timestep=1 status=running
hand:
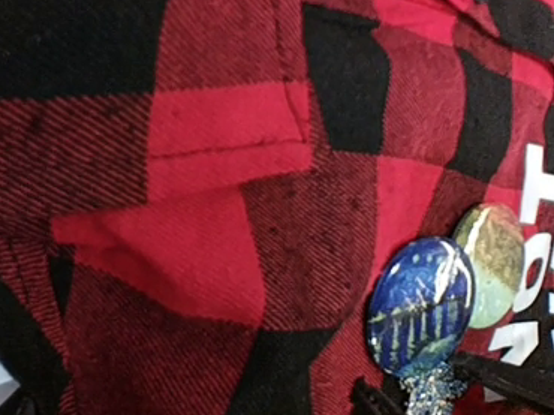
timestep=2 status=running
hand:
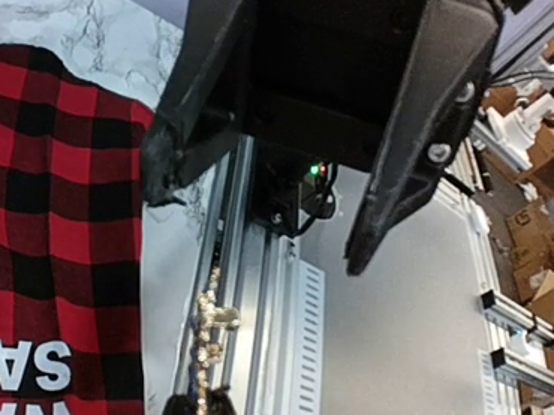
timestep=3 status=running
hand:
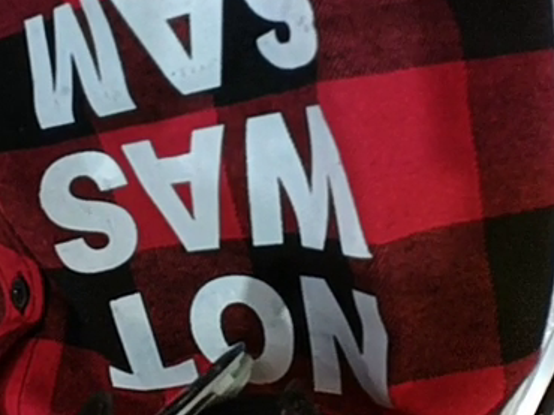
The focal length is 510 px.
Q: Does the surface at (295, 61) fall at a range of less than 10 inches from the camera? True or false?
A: True.
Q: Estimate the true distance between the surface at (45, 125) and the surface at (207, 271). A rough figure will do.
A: 3 inches.
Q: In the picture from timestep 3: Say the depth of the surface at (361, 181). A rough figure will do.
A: 5 inches.
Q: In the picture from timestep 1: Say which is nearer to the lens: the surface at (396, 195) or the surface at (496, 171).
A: The surface at (396, 195).
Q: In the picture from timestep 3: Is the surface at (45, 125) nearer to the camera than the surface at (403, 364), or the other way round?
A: The surface at (403, 364).
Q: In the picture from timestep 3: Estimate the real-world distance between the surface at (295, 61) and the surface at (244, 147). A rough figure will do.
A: 1 inch.
